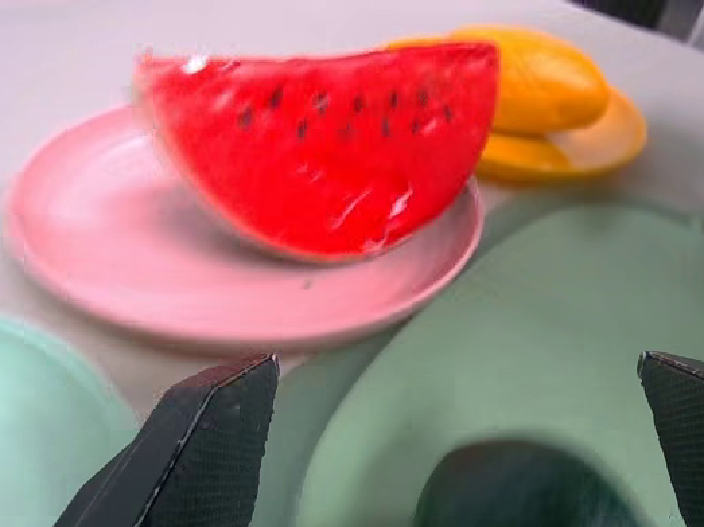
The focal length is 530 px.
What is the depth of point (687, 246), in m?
0.281
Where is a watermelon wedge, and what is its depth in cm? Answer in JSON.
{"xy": [326, 157], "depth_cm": 21.0}
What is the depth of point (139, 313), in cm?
18.0
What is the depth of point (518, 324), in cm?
22.0
